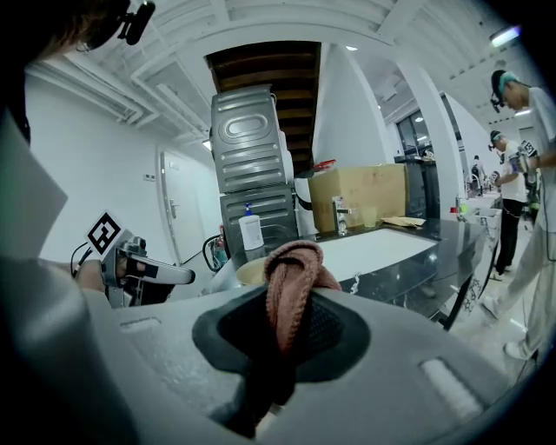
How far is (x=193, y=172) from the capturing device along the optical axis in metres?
2.638

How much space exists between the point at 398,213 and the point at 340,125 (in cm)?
123.8

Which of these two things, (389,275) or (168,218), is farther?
(168,218)

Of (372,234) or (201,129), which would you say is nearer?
(372,234)

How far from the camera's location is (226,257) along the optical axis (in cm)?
151.6

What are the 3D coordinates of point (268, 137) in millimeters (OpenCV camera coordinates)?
(-81, -569, 831)

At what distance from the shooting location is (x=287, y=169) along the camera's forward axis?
2.920 ft

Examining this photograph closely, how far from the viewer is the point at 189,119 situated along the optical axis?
1.607 meters

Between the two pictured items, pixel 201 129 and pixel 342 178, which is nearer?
pixel 342 178

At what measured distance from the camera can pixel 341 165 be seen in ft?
4.896

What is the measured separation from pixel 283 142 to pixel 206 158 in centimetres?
333.1

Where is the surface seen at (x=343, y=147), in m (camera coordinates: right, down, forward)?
(0.755, -0.860, 1.369)

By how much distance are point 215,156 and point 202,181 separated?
2.761 m

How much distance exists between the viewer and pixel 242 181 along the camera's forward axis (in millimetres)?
860

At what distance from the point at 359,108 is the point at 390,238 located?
127.5cm

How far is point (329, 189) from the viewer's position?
0.736 m

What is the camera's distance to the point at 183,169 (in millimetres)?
2289

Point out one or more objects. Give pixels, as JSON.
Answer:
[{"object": "cloth", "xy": [294, 280]}]
